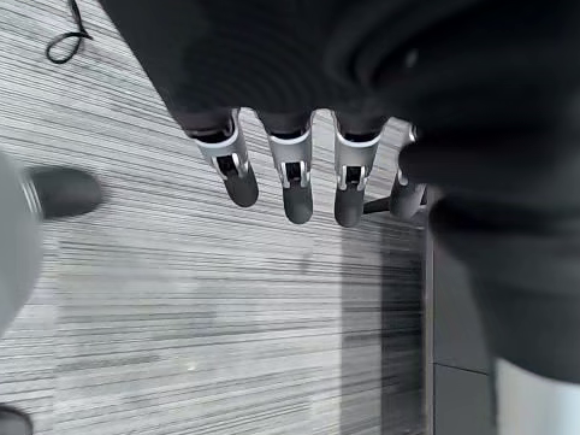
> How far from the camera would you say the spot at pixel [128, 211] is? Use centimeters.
Looks like 62.1 centimeters.
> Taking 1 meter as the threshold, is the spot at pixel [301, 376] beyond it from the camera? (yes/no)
no
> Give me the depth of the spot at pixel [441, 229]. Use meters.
Approximately 0.064 meters.
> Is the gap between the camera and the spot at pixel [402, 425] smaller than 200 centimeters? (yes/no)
yes
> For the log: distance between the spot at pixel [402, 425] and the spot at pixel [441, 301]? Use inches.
I'd say 19.1 inches.
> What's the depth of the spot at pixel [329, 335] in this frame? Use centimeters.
It's about 82.3 centimeters away.
